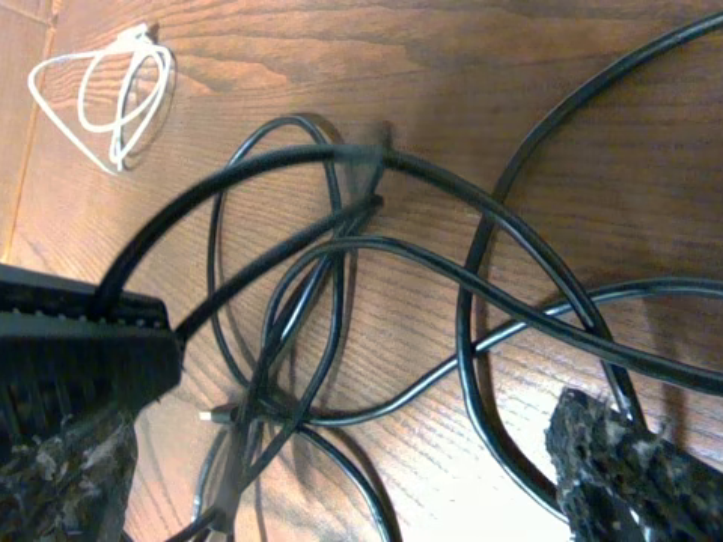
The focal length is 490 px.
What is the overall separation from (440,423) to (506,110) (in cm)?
10.4

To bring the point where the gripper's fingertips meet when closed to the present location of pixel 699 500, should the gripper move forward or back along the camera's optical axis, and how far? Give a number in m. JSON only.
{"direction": "back", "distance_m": 0.031}

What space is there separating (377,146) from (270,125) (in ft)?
0.266

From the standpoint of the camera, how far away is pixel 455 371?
0.162m

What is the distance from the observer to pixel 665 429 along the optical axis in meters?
0.121

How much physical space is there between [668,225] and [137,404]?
13.2 cm

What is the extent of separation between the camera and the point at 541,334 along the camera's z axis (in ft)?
0.471

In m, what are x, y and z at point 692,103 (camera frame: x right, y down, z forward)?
(0.081, -0.041, 0.125)

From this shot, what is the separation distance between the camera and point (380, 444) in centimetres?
18.0

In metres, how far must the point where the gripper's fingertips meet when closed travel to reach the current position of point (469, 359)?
0.072

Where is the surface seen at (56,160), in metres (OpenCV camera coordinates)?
(-0.382, -0.139, 0.584)

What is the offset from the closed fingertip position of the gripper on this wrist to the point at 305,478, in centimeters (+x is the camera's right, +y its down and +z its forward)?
(-1.8, 5.3, 11.0)

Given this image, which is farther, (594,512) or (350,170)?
(350,170)

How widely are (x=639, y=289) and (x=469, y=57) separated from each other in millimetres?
97

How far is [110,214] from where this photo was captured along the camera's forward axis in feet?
1.363

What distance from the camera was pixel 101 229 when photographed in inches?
16.93

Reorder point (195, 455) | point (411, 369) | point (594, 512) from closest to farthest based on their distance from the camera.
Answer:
point (594, 512) → point (411, 369) → point (195, 455)

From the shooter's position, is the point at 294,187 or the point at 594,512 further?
the point at 294,187

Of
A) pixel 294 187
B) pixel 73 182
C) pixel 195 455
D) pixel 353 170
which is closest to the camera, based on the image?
pixel 353 170

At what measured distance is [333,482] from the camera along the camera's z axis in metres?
0.193

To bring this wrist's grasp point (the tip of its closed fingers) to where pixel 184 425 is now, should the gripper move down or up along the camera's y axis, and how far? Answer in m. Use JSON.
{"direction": "down", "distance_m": 0.057}

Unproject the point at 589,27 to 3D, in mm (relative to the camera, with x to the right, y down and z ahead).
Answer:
(66, -71, 145)

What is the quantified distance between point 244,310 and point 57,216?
42.4 centimetres

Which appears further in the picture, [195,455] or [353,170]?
[195,455]

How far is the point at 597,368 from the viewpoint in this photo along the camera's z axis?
13.3 centimetres

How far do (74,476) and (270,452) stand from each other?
15.9cm

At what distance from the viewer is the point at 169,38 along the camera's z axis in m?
0.372
